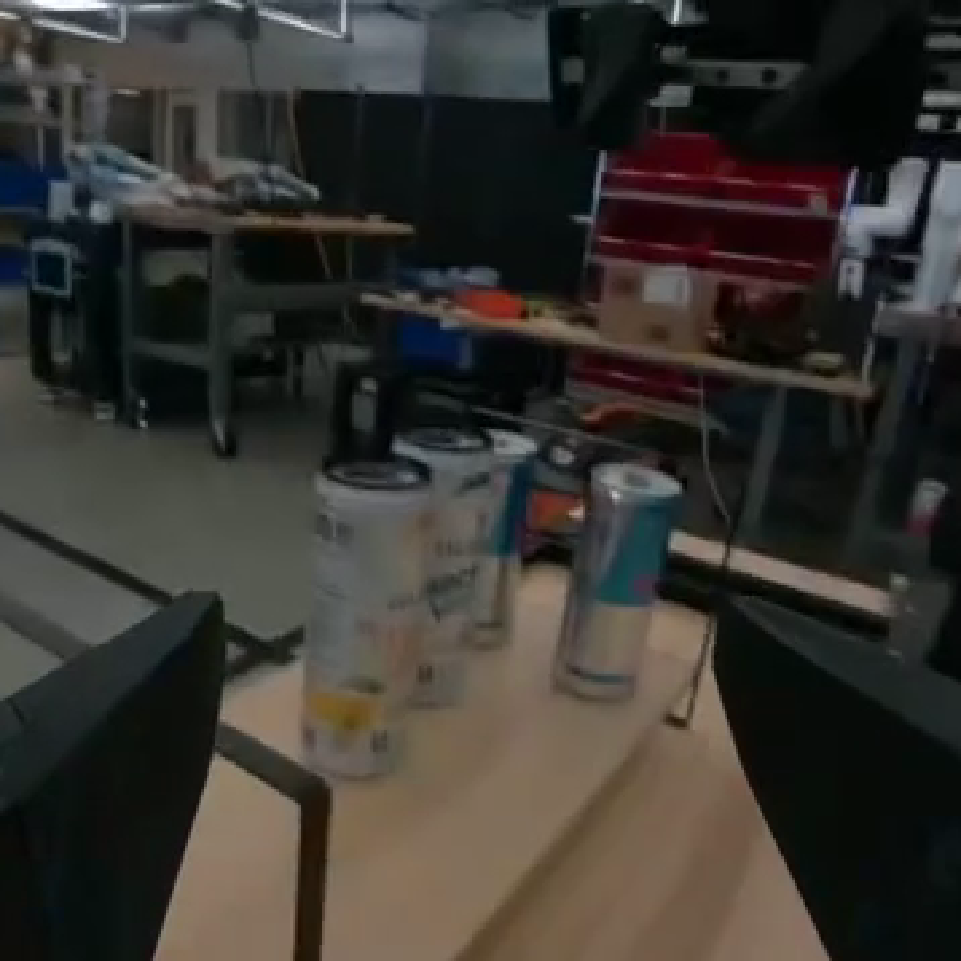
If a tool must reach the white can at pixel (374, 495) from the side facing the silver can at pixel (632, 492), is that right or left, from the camera's view?
Answer:
Right
Is less or more of the silver can at pixel (632, 492) found on the photo's right half than on its left half?
Answer:
More
